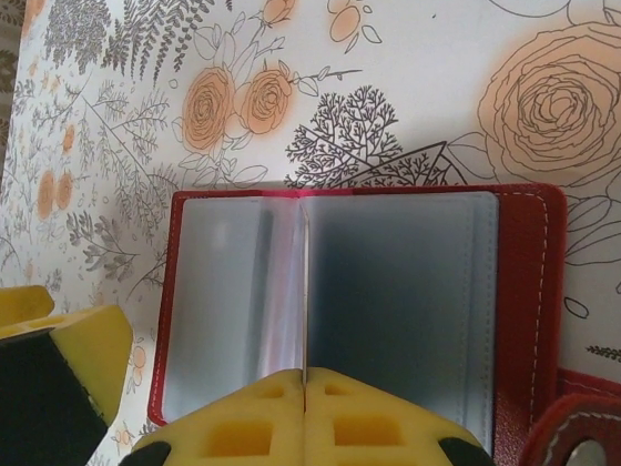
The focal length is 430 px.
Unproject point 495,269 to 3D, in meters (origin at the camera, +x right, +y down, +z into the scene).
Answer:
(0.043, 0.008, 0.102)

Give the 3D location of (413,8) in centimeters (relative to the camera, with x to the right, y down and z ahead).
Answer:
(3.1, -6.8, 13.0)

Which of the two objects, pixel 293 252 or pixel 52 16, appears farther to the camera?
pixel 52 16

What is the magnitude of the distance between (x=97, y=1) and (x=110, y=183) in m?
0.15

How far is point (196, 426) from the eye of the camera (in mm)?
68

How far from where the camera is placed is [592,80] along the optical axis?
9.8cm

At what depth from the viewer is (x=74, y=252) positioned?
0.944 feet

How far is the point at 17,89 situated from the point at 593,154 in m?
0.50

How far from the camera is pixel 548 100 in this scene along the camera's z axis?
0.10m

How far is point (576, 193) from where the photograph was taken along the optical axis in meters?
0.10

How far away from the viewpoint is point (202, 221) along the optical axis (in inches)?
7.00

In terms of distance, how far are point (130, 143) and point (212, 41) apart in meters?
0.08

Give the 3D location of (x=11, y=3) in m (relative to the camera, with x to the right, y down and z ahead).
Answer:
(-0.345, -0.264, 0.480)

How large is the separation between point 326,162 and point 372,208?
32mm

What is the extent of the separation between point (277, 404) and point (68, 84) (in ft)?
1.12

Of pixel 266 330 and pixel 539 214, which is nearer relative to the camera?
pixel 539 214

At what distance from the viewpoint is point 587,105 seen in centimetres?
9.9

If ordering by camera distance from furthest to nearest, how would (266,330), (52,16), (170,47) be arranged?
(52,16)
(170,47)
(266,330)

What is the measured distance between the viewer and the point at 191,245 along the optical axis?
182 millimetres

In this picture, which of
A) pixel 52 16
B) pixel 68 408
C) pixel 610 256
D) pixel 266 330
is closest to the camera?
pixel 610 256

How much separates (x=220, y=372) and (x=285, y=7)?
14.3cm

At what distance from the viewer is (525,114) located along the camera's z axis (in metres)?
0.11

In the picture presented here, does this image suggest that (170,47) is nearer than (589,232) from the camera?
No
